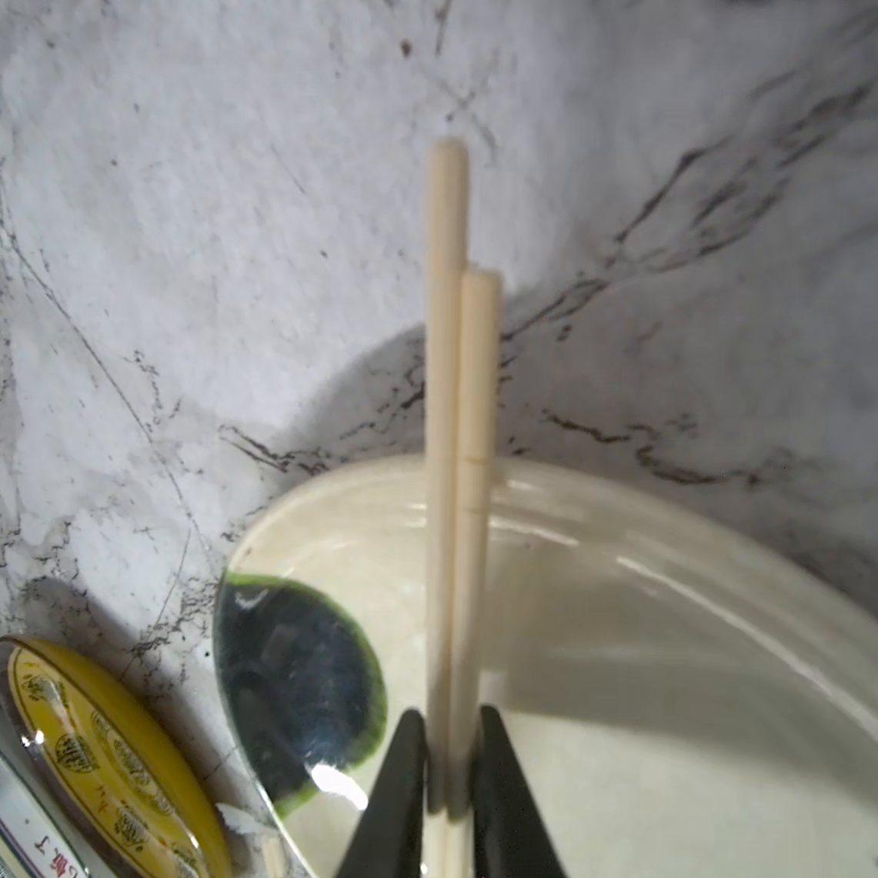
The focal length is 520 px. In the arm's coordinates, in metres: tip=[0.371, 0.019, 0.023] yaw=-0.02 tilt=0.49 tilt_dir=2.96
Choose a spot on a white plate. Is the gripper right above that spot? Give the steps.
White plate: at (762, 767)
Spot straight below the gripper: (452, 743)
Offset right in the image ~ 0.048 m
Offset up in the image ~ 0.011 m (measured in the arm's xy plane; from this camera angle, the point appears below the landing spot)
Image right, in the arm's axes = (cos(yaw), sin(yaw)) = (cos(-0.02), sin(-0.02)) = (1.000, -0.020)
Image up, in the arm's axes = (-sin(yaw), cos(yaw)) = (0.020, 1.000)
Move = offset right * image right + offset up * image up = 0.048 * (1.000, -0.020) + 0.011 * (0.020, 1.000) = (0.048, 0.010) m
New position = tip + move = (0.371, 0.019) + (0.048, 0.010) = (0.419, 0.029) m
Length of the move = sqrt(0.048**2 + 0.010**2) = 0.049 m
Lined up (within 0.02 m)? 0.049 >= 0.02, so no
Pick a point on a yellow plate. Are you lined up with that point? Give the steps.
Yellow plate: at (137, 802)
Spot straight below the gripper: (452, 743)
Offset right in the image ~ -0.184 m
Offset up in the image ~ -0.164 m
Image right, in the arm's axes = (cos(yaw), sin(yaw)) = (cos(-0.02), sin(-0.02)) = (1.000, -0.020)
Image up, in the arm's axes = (-sin(yaw), cos(yaw)) = (0.020, 1.000)
Move = offset right * image right + offset up * image up = -0.184 * (1.000, -0.020) + (-0.164) * (0.020, 1.000) = (-0.187, -0.160) m
New position = tip + move = (0.371, 0.019) + (-0.187, -0.160) = (0.184, -0.141) m
Length of the move = sqrt((-0.187)**2 + (-0.160)**2) = 0.246 m
Lined up (within 0.02 m)? 0.246 >= 0.02, so no
